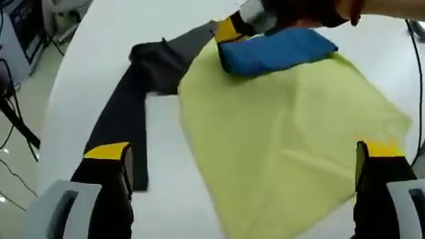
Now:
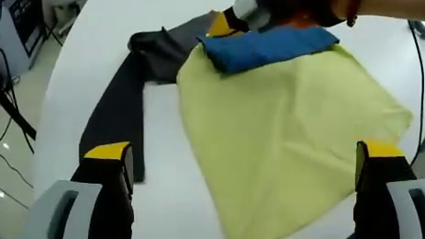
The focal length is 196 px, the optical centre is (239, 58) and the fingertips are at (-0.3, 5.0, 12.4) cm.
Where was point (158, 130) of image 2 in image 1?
[160, 139]
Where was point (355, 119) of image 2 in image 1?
[354, 124]
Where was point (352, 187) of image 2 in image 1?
[350, 190]
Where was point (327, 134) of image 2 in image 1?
[325, 141]
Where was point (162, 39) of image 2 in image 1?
[162, 49]
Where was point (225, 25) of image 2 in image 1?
[232, 30]
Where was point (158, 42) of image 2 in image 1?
[159, 53]
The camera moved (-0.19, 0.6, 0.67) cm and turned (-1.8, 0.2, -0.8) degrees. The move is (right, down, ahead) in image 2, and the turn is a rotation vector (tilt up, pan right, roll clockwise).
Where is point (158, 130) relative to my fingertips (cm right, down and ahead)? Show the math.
Match in image 1: (160, 139)
Lens distortion: too large to triangulate
Depth by eye ≈ 21.7 cm
Right of the camera ≈ -10.1 cm
Down from the camera ≈ 8.9 cm
Offset = (right, down, depth) − fingertips = (-10.1, 8.9, 21.7) − (-0.3, 5.0, 12.4) = (-9.8, 3.9, 9.3) cm
Between the fingers? no
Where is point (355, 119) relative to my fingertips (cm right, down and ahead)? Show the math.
Match in image 1: (354, 124)
Lens distortion: too large to triangulate
Depth by eye ≈ 25.5 cm
Right of the camera ≈ 18.1 cm
Down from the camera ≈ 9.4 cm
Offset = (right, down, depth) − fingertips = (18.1, 9.4, 25.5) − (-0.3, 5.0, 12.4) = (18.4, 4.4, 13.1) cm
Between the fingers? no
